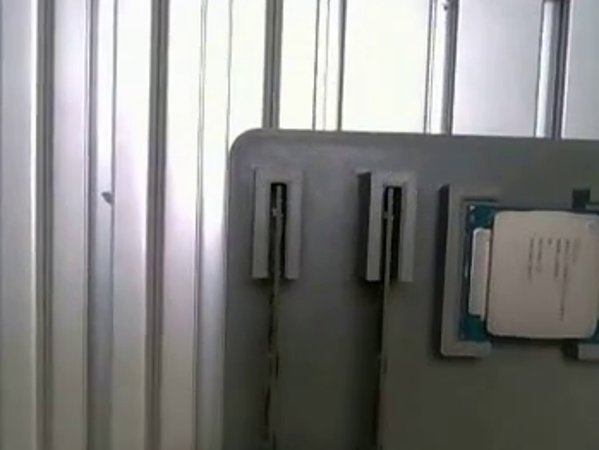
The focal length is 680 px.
Input: Length of the straight line joining the ram at (x=272, y=334) and the spot at (x=194, y=200)? No need to be exact. Tell me briefly.
Output: Around 6 cm, point to point.
Input: Distance of the ram at (x=272, y=334) from the lens? No need to be exact. Tell me briefly.
Output: About 23 cm.
Input: camera to the spot at (x=194, y=200) distance pls
No need to be exact. Tell me briefly.
Output: Around 24 cm.
Input: Distance of the spot at (x=9, y=316) from the lens? No need to be exact. Tell me briefly.
Output: Around 24 cm.
Input: Tell me the distance from the viewpoint to the spot at (x=357, y=24). No need to be exact. Tell me briefly.
Output: The depth is 25 cm.
